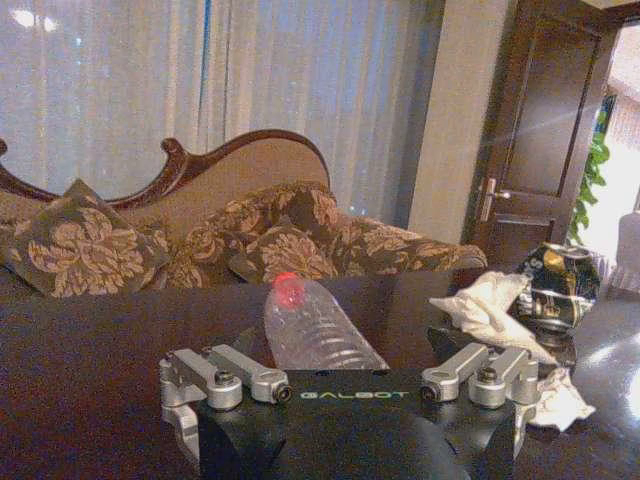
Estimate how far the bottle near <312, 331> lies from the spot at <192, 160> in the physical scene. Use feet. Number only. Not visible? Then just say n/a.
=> 5
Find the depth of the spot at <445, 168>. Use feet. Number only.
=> 8
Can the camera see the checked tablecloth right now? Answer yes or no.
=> No.
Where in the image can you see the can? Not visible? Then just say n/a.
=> <560, 285>
